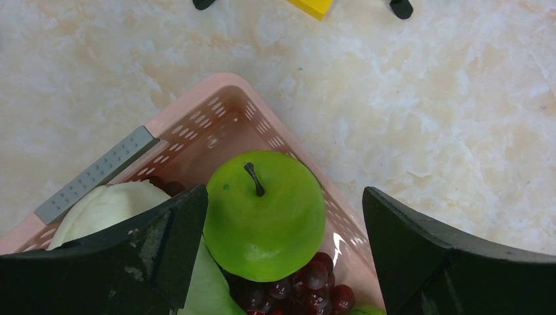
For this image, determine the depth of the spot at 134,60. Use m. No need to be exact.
Its depth is about 0.24 meters.
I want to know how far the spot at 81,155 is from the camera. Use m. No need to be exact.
It's 0.24 meters away.
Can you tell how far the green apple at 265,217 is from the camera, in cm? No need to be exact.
Looks like 15 centimeters.
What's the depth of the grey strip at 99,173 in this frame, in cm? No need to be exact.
Roughly 17 centimeters.
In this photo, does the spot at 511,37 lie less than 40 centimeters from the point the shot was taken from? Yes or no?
Yes
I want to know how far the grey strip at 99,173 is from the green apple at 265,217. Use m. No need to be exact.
Approximately 0.10 meters.
